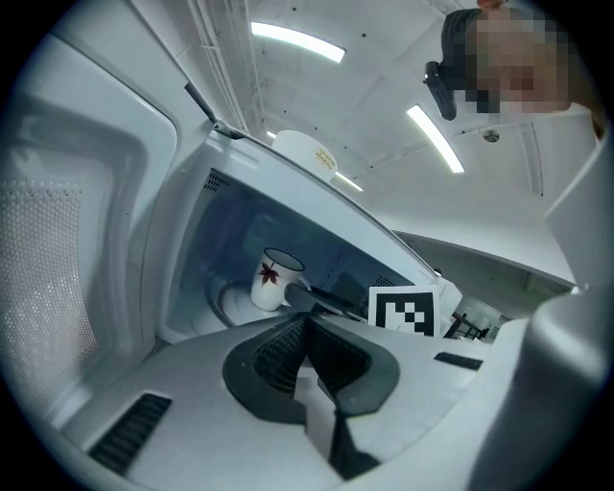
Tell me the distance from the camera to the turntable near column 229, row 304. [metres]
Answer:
0.21
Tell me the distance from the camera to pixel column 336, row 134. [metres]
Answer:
3.51
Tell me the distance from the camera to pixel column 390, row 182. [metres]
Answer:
4.03
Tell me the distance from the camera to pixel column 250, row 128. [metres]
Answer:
3.86
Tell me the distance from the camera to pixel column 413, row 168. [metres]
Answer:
2.89
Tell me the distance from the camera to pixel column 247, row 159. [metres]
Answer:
0.10
